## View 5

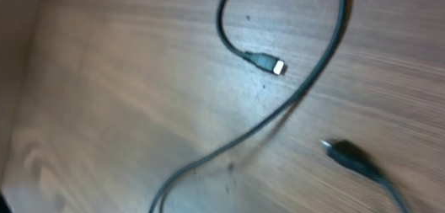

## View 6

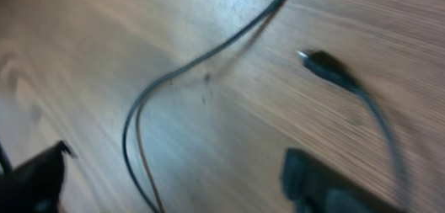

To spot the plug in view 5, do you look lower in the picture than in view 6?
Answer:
yes
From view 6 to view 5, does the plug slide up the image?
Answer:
no
